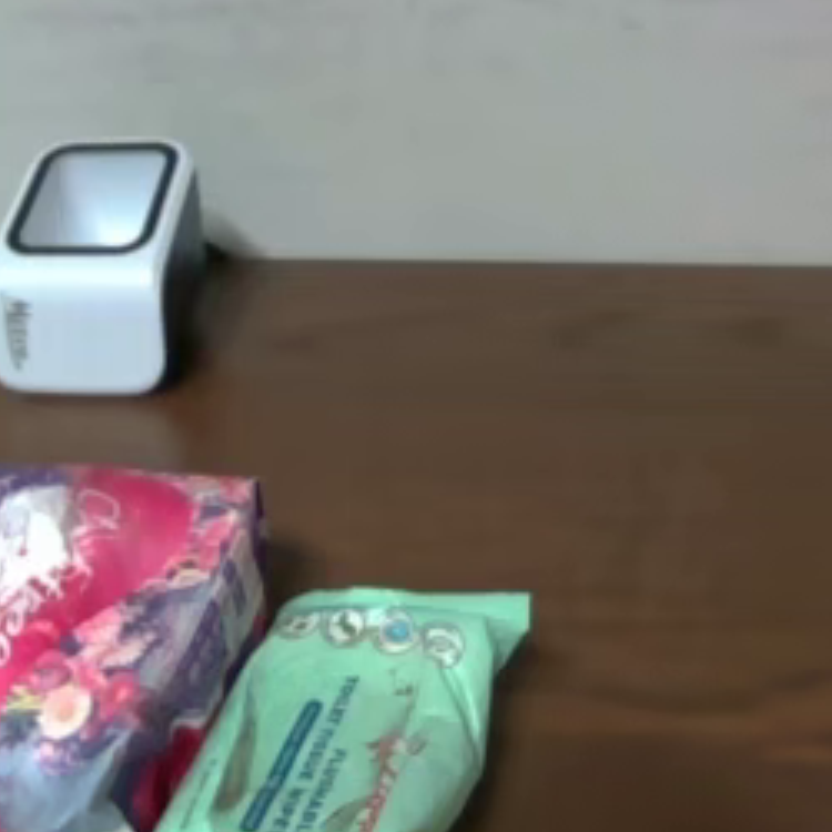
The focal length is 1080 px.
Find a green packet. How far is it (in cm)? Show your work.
Position in the image: (331, 780)
Edges: (205, 743), (455, 814)
Apparent span = √((455 - 205)² + (814 - 743)²) = 260 px
Real span ≈ 6.6 cm
Distance = focal length × real span / apparent span = 1080 × 6.6 / 260 = 27.4 cm
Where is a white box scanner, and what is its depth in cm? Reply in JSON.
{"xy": [101, 247], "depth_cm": 48.2}
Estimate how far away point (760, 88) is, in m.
0.528
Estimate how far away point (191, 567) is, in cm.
30.6
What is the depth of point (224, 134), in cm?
59.4
